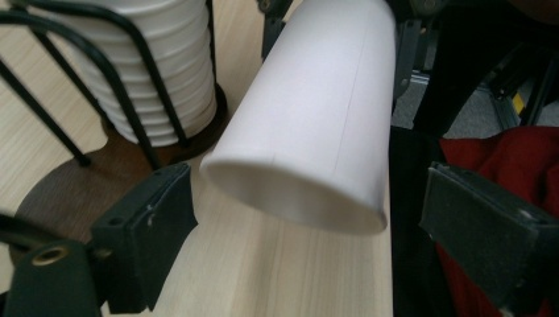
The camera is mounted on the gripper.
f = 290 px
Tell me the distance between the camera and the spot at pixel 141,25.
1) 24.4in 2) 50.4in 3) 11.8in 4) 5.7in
4)
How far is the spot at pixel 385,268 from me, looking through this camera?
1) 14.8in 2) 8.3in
2)
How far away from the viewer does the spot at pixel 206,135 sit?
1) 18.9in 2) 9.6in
2)
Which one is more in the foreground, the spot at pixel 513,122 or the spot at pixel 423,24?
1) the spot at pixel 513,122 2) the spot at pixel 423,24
2)
